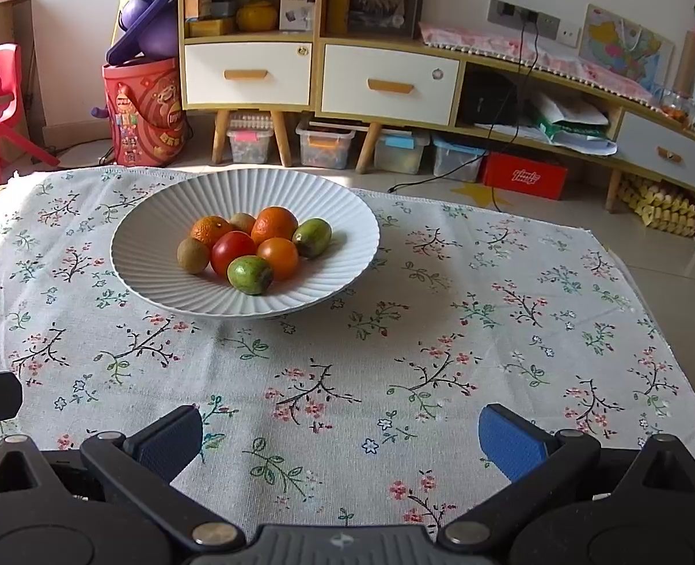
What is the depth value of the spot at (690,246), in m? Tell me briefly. The spot at (690,246) is at a depth of 1.224 m.
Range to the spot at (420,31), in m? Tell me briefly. The spot at (420,31) lies at roughly 1.159 m from the camera.
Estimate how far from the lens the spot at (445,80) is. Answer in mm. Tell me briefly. The spot at (445,80) lies at roughly 1047 mm from the camera.
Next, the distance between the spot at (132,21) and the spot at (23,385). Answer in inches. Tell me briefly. Straight-line distance, the spot at (132,21) to the spot at (23,385): 46.8 in.
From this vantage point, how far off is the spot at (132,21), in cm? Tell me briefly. The range from the camera to the spot at (132,21) is 96.5 cm.
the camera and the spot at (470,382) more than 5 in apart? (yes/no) yes
